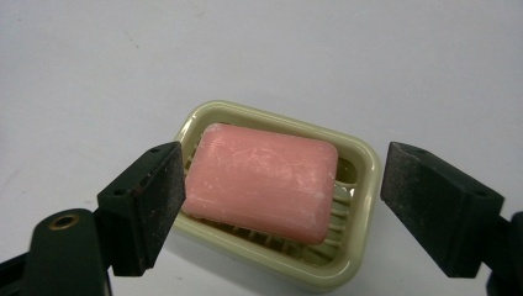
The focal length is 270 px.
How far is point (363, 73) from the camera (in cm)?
22.0
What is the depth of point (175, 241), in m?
0.17
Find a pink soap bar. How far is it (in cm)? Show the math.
Location: (263, 181)
Edge pixels: (189, 170), (332, 195)
Span in the image = √((332 − 189)² + (195 − 170)²) = 145 px
Actual span ≈ 7.5 cm
Distance from the camera = focal length × actual span ÷ span in the image = 270 × 7.5 ÷ 145 = 14.0 cm
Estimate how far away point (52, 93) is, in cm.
24.3
